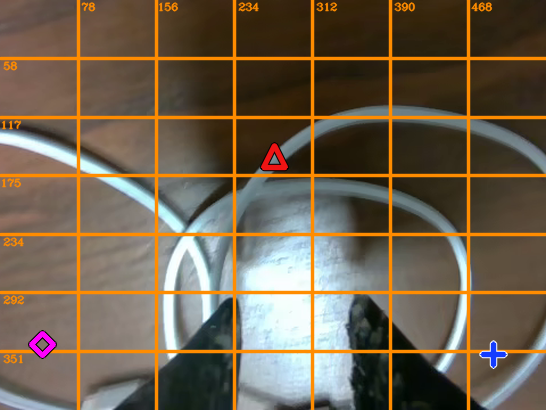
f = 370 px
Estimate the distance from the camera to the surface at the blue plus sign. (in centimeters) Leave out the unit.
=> 11.9
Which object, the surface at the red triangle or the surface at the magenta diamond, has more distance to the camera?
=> surface at the magenta diamond
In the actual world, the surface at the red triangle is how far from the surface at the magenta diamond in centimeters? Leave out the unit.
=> 10.7
